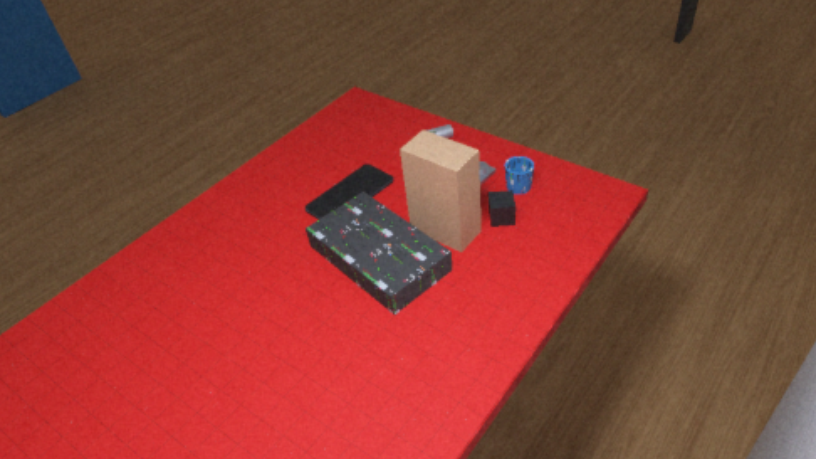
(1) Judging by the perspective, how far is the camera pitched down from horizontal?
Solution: About 43 degrees.
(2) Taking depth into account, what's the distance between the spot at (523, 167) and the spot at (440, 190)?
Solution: About 22.5 cm.
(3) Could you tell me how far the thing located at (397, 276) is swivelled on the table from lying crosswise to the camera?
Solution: About 48 degrees.
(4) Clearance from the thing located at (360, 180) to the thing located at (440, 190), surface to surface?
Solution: About 10.3 cm.
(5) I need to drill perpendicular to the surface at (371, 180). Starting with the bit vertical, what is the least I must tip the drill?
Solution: About 1 degree.
